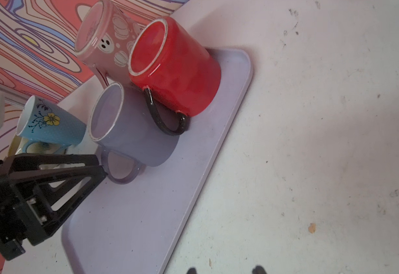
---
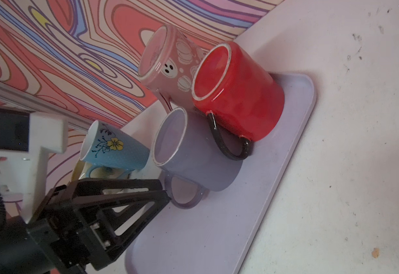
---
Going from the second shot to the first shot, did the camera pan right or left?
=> Right
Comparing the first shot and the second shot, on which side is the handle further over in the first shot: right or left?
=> Left
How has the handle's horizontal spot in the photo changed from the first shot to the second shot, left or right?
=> Right
